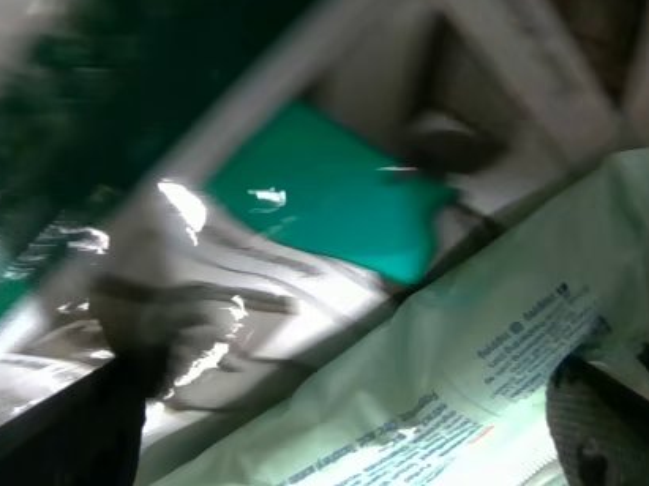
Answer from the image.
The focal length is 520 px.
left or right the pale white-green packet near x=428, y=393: right
